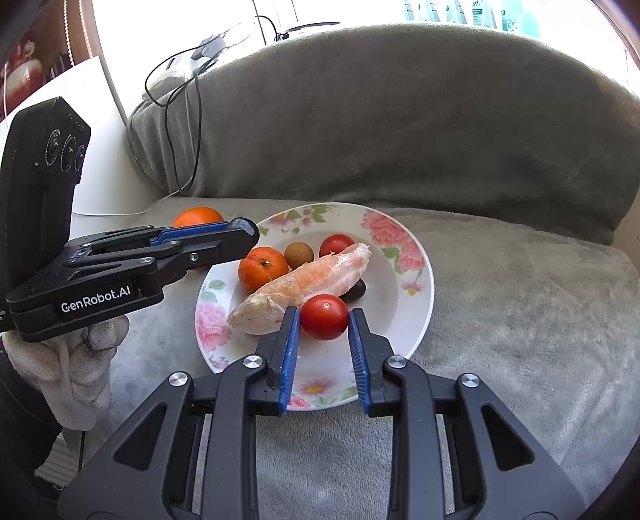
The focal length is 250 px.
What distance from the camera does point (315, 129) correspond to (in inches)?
9.63

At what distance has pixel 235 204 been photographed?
330mm

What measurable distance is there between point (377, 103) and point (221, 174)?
0.258 meters

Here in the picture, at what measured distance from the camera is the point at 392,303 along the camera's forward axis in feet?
0.531

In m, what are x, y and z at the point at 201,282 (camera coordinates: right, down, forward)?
(-0.127, 0.031, 0.237)

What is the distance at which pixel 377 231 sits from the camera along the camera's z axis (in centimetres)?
20.0

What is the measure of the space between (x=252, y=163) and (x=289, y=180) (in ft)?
0.192

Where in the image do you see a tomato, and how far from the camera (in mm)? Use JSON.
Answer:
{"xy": [324, 317], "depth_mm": 115}

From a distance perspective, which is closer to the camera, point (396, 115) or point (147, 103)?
point (396, 115)

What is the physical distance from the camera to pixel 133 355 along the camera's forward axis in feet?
0.605

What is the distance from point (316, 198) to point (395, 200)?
104 millimetres

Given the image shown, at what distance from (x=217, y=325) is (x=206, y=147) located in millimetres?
275

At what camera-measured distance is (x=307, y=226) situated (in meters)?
0.228

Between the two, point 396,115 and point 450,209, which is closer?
point 396,115

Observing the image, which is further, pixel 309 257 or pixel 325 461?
pixel 309 257

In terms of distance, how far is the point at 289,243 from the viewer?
0.226 m

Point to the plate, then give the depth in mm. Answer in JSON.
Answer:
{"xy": [416, 320], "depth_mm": 136}

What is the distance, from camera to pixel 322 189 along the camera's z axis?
0.304 meters

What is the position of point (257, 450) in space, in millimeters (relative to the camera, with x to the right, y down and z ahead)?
(-41, 126, 117)
